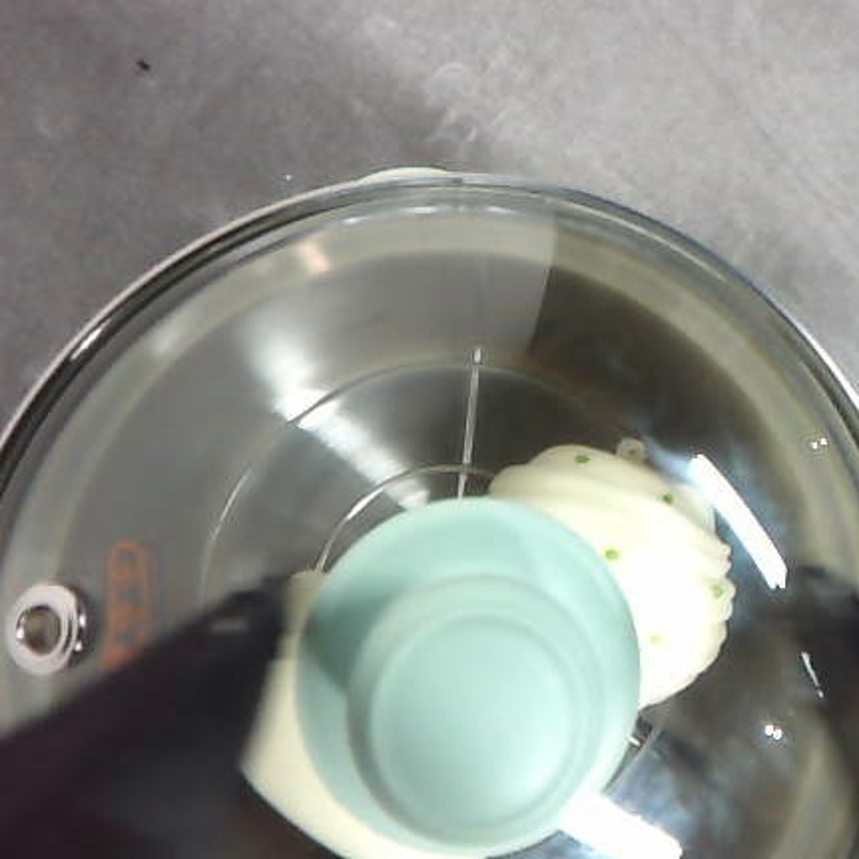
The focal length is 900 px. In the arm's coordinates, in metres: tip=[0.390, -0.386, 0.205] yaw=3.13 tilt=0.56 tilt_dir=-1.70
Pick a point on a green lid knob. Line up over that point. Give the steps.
Green lid knob: pixel (469, 668)
Going straight down, the gripper lands at: (548, 599)
Offset right in the image ≈ -0.011 m
Offset up in the image ≈ -0.007 m
Image right, in the arm's axes = (cos(yaw), sin(yaw)) = (cos(3.13), sin(3.13)) = (-1.000, 0.012)
Image up, in the arm's axes = (-sin(yaw), cos(yaw)) = (-0.012, -1.000)
Move = offset right * image right + offset up * image up = -0.011 * (-1.000, 0.012) + (-0.007) * (-0.012, -1.000) = (0.011, 0.007) m
New position = tip + move = (0.390, -0.386) + (0.011, 0.007) = (0.401, -0.379) m
Length of the move = sqrt(0.011^2 + 0.007^2) = 0.013 m
Lined up to begin with (within 0.02 m)? 0.013 < 0.02, so yes
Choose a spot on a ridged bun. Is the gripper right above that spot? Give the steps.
Ridged bun: pixel (656, 549)
Going straight down, the gripper lands at: (548, 599)
Offset right in the image ≈ 0.023 m
Offset up in the image ≈ 0.007 m
Image right, in the arm's axes = (cos(yaw), sin(yaw)) = (cos(3.13), sin(3.13)) = (-1.000, 0.012)
Image up, in the arm's axes = (-sin(yaw), cos(yaw)) = (-0.012, -1.000)
Move = offset right * image right + offset up * image up = 0.023 * (-1.000, 0.012) + 0.007 * (-0.012, -1.000) = (-0.023, -0.007) m
New position = tip + move = (0.390, -0.386) + (-0.023, -0.007) = (0.367, -0.393) m
Length of the move = sqrt((-0.023)^2 + (-0.007)^2) = 0.024 m
Lined up (within 0.02 m)? 0.024 >= 0.02, so no
